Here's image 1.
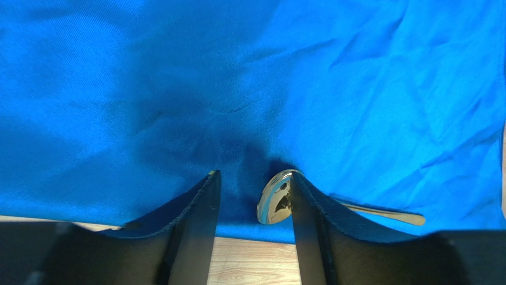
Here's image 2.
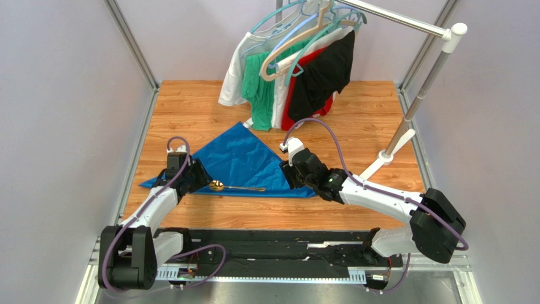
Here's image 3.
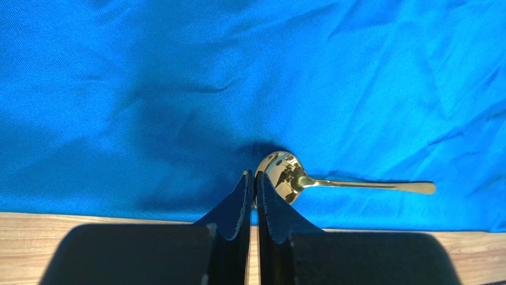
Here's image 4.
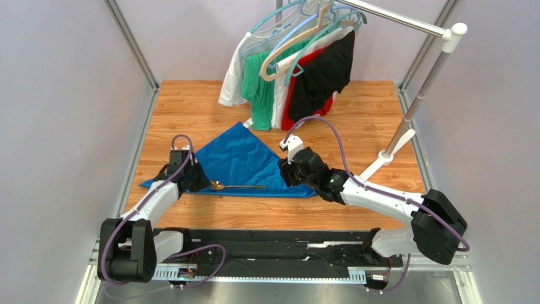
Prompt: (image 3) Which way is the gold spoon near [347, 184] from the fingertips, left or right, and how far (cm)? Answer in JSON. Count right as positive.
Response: {"right_cm": 7.2}

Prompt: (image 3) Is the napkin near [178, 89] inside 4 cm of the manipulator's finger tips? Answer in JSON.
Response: {"estimate": false}

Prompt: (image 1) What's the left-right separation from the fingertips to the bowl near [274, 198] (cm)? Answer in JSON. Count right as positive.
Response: {"right_cm": 1.3}

